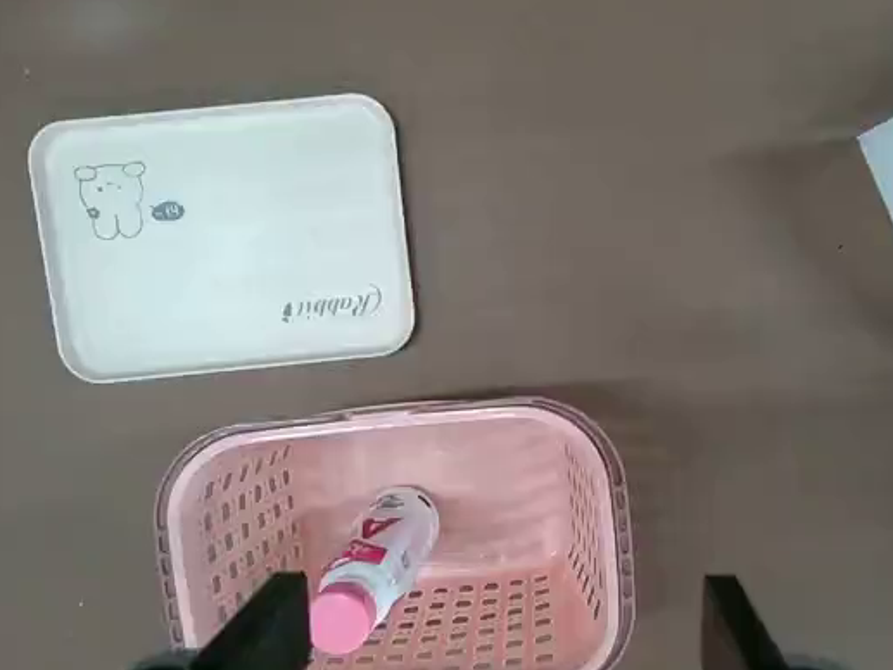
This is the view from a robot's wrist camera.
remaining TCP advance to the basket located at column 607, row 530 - 26 cm.
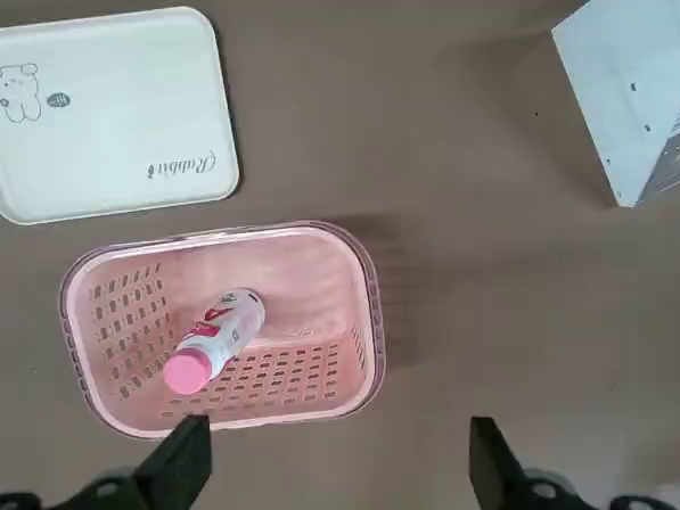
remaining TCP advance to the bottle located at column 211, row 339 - 26 cm.
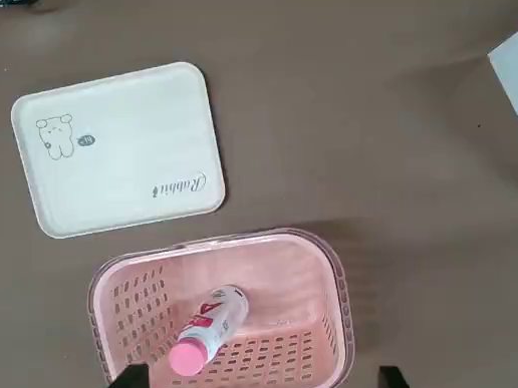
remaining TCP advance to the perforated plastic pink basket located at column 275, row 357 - 37 cm.
